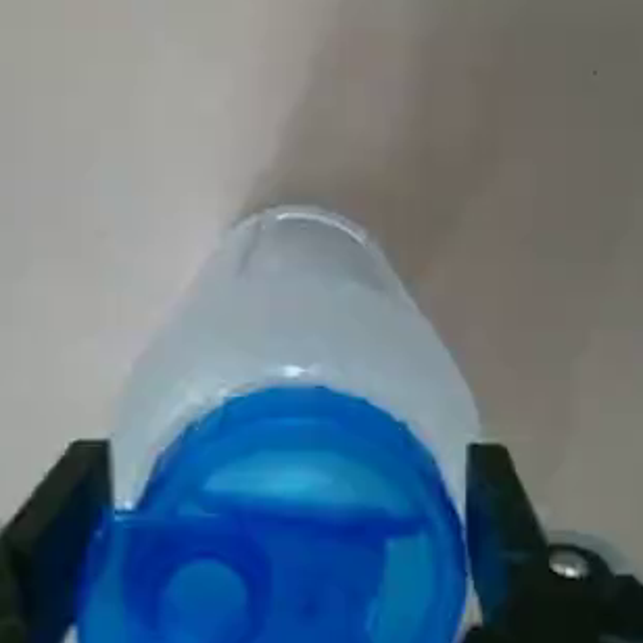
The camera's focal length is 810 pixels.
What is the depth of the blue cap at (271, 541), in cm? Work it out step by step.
Actual size ≈ 5.9 cm
Edges: (97, 541), (462, 541)
Apparent size = 462 - 97 = 365 px
Distance = focal length × actual size / apparent size = 810 × 5.9 / 365 = 13.1 cm
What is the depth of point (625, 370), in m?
0.387
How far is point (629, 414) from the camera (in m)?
0.388
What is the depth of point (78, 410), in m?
0.382
